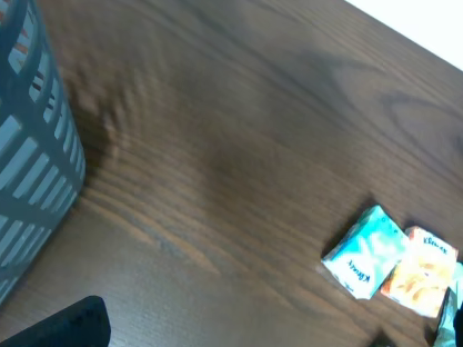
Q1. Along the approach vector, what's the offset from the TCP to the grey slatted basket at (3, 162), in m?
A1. 0.081 metres

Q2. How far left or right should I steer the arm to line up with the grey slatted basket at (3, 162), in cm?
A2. left 12.5 centimetres

